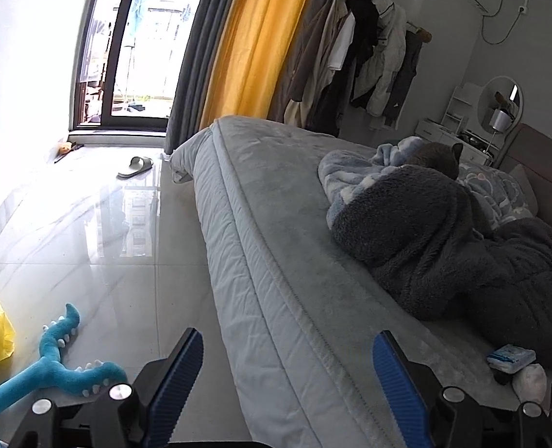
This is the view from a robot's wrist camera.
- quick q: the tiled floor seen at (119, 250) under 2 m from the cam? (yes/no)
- yes
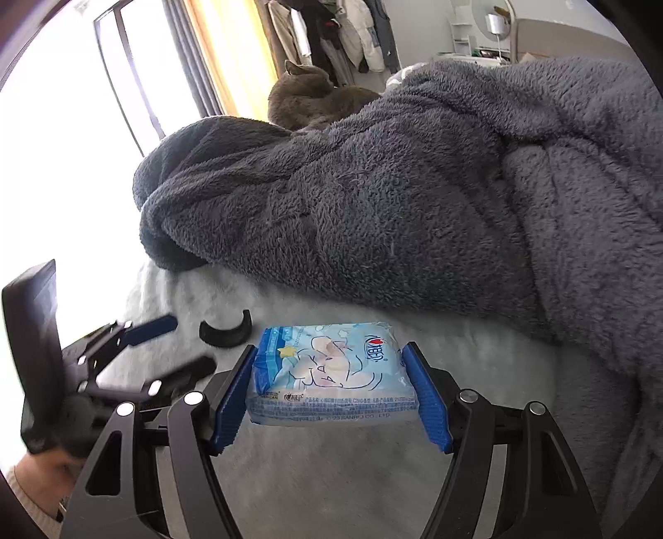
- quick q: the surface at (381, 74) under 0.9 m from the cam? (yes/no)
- no
